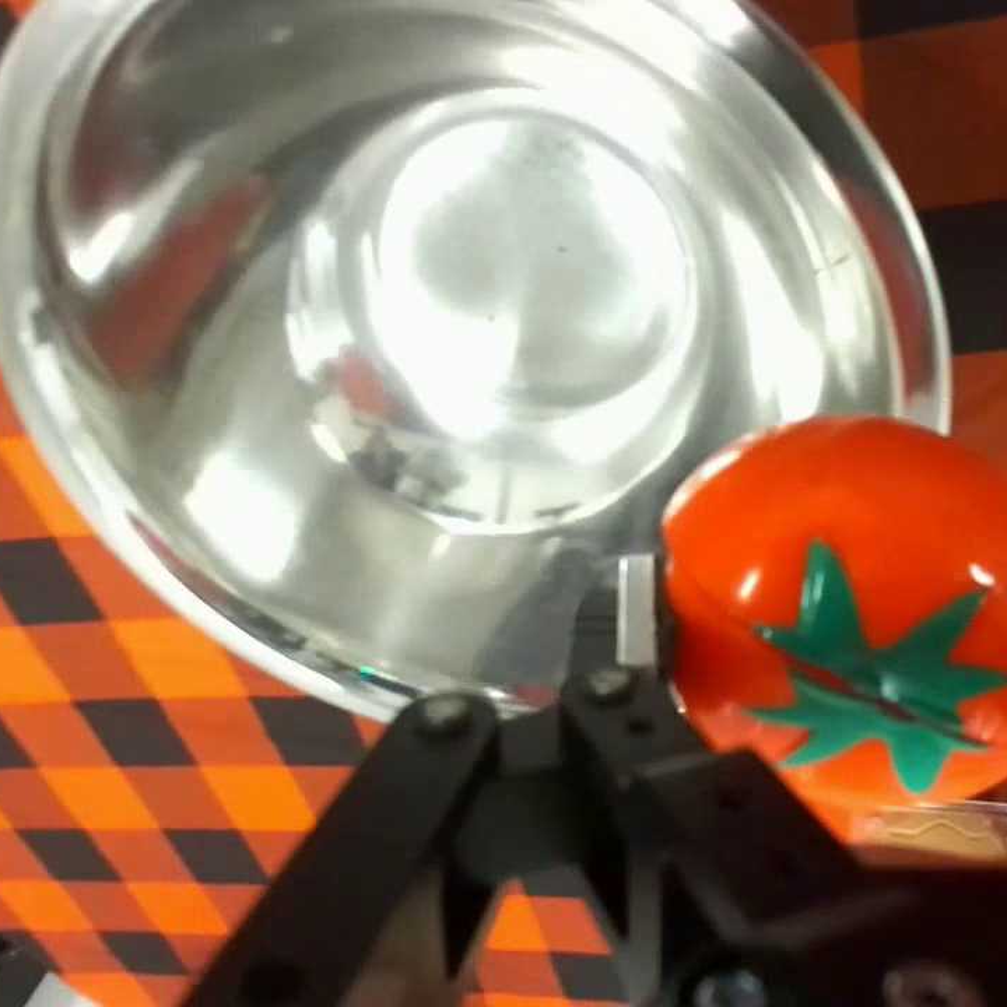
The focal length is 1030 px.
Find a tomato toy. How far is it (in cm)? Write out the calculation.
Location: (862, 490)
Edges: (808, 421), (920, 799)
Span in pixels = sqrt((920 - 808)^2 + (799 - 421)^2) = 394 px
Real span ≈ 5.6 cm
Depth = focal length * real span / span in pixels = 1030 * 5.6 / 394 = 14.6 cm
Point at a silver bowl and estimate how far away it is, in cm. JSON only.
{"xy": [204, 351], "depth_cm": 23.3}
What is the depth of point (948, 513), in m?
0.142
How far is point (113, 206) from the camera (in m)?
0.199
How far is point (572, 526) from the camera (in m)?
0.272
